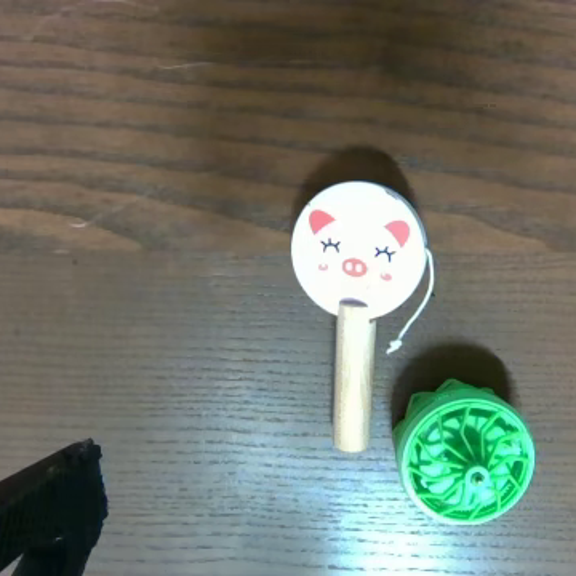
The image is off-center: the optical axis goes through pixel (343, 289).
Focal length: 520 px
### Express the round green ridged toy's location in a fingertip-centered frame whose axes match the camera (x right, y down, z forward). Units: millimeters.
(45, 22, 96)

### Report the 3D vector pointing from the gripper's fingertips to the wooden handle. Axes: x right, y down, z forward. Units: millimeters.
(6, -20, 96)

